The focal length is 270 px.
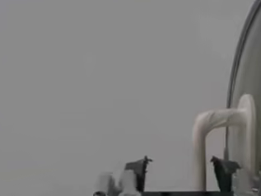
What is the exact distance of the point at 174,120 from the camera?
0.508m

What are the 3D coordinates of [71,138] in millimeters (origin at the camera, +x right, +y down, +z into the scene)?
(-107, 75, 516)

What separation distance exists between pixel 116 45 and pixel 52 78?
0.137m

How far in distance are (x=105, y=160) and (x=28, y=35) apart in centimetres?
28.4

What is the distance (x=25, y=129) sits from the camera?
0.525 metres

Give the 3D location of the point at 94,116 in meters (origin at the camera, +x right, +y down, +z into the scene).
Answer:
(-0.066, 0.035, 0.520)

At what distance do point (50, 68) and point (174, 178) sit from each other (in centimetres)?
31.2

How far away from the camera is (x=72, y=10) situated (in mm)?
558

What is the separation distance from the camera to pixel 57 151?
0.514m

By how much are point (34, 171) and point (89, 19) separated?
0.305 metres

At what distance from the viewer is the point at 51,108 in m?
0.528

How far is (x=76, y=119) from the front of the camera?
521 millimetres

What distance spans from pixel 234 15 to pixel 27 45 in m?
0.412

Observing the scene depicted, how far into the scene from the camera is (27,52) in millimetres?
549

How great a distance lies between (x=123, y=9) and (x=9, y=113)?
0.293 meters

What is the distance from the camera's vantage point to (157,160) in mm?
498

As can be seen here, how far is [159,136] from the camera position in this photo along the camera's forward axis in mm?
505

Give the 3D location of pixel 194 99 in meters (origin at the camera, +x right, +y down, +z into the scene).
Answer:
(0.124, 0.002, 0.511)
